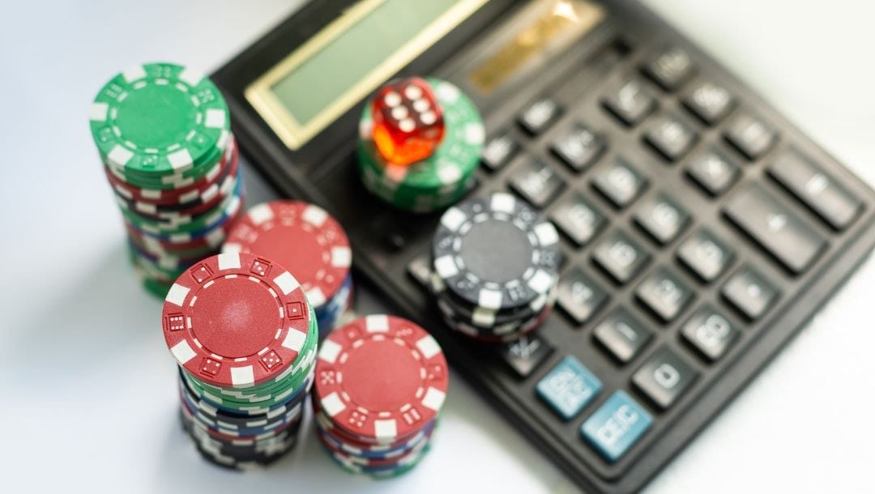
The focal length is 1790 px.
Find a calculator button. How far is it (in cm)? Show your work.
Position in the image: (774, 227)
Edges: (734, 195), (813, 259)
Apparent size = √((813 − 734)² + (259 − 195)²) = 102 px
Real size ≈ 3.1 cm
Distance = focal length × real size / apparent size = 1790 × 3.1 / 102 = 54.4 cm
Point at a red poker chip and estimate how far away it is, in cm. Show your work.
Position in the image: (236, 319)
Edges: (162, 325), (309, 316)
Apparent size = √((309 − 162)² + (325 − 316)²) = 147 px
Real size ≈ 3.8 cm
Distance = focal length × real size / apparent size = 1790 × 3.8 / 147 = 46.3 cm
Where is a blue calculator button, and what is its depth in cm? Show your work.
Position in the image: (616, 426)
Edges: (593, 447), (640, 405)
Apparent size = √((640 − 593)² + (447 − 405)²) = 63 px
Real size ≈ 1.8 cm
Distance = focal length × real size / apparent size = 1790 × 1.8 / 63 = 51.1 cm
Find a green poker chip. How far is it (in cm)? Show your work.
Position in the image: (159, 121)
Edges: (91, 122), (228, 119)
Apparent size = √((228 − 91)² + (122 − 119)²) = 137 px
Real size ≈ 3.8 cm
Distance = focal length × real size / apparent size = 1790 × 3.8 / 137 = 49.6 cm
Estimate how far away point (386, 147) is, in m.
0.54
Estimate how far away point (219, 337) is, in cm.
46.3
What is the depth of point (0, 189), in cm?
55.0
